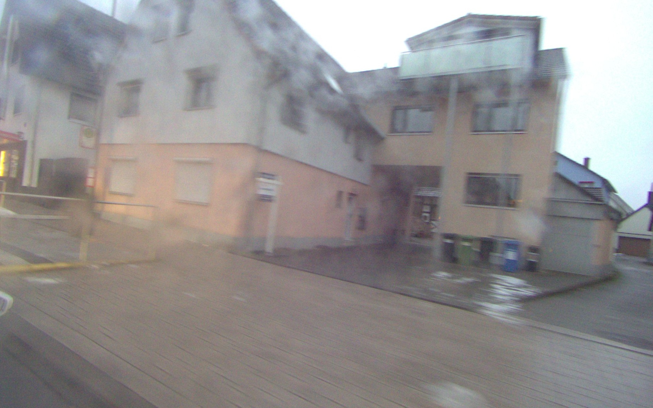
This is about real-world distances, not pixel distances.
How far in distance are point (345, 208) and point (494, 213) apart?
5.96 metres

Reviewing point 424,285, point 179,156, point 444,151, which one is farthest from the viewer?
point 444,151

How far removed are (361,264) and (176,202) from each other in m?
5.96

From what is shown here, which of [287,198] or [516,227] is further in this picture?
[516,227]

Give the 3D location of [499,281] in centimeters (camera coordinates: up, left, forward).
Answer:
(-183, -480, 938)

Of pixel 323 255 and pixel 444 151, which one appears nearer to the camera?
pixel 323 255

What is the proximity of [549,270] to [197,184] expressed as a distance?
13.5m

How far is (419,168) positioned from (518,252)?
5733 millimetres

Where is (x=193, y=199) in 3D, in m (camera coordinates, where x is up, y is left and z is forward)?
(0.38, 3.99, 9.96)

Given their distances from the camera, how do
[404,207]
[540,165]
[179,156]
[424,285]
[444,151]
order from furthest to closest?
[404,207] > [444,151] > [540,165] > [179,156] > [424,285]

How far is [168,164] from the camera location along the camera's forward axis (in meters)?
10.7

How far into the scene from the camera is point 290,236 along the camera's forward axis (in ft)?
36.2

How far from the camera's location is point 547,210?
13.8 metres

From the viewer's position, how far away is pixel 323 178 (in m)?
12.5

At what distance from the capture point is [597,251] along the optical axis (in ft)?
42.7

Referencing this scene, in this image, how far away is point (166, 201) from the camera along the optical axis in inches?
420

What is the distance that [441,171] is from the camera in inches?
618

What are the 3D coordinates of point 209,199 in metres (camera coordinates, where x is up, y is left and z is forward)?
(0.39, 3.39, 9.60)

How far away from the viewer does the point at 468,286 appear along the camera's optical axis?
7997 millimetres

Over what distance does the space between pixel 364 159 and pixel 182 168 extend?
314 inches

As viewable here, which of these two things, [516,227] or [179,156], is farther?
[516,227]

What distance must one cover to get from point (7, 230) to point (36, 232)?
0.53m

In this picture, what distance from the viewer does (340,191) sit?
546 inches
